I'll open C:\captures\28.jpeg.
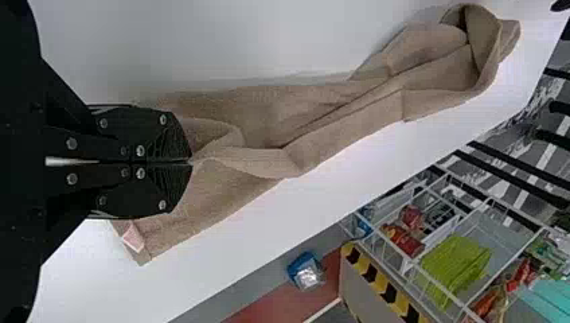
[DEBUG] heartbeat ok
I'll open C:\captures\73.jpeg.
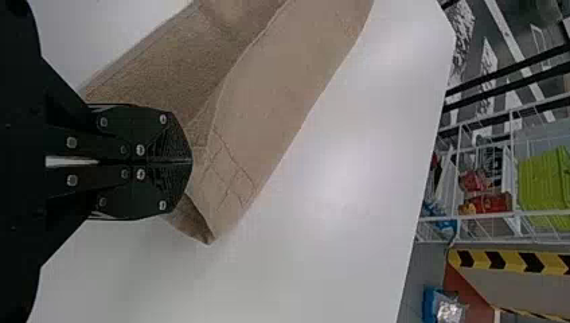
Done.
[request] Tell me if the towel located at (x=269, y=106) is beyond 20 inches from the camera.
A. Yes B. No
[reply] B
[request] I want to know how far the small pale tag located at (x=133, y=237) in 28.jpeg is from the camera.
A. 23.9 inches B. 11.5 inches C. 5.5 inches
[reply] B
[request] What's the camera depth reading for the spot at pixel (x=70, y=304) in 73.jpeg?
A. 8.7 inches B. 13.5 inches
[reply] A
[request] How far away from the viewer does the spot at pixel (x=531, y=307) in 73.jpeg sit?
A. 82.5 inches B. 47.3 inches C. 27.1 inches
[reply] A
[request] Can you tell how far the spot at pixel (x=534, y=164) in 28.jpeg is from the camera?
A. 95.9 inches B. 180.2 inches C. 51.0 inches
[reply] B
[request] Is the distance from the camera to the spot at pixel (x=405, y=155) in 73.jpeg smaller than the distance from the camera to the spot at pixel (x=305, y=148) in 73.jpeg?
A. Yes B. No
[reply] B
